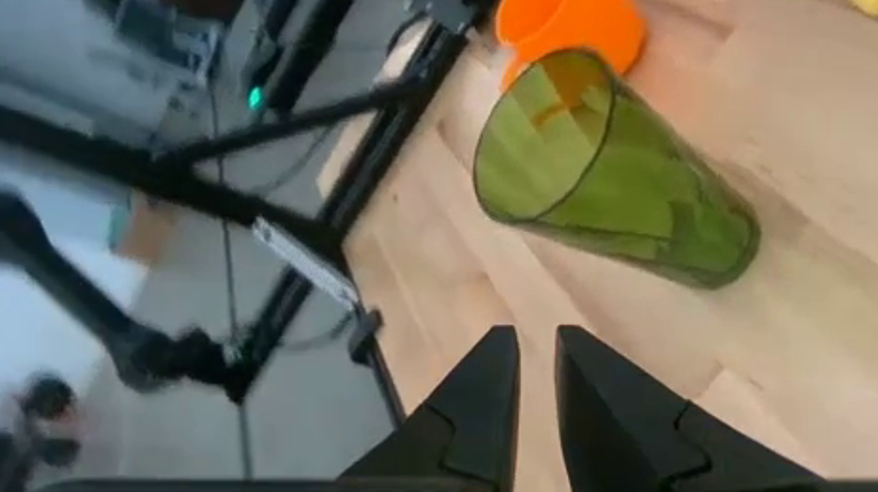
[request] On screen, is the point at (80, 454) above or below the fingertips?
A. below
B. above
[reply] A
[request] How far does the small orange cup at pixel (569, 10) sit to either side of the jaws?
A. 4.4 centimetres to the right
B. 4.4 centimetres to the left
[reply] A
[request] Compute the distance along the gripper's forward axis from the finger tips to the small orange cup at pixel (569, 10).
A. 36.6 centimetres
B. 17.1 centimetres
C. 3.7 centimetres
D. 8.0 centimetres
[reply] A
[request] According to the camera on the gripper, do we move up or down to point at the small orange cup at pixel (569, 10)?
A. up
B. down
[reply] A
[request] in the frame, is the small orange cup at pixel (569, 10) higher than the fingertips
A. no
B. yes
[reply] B
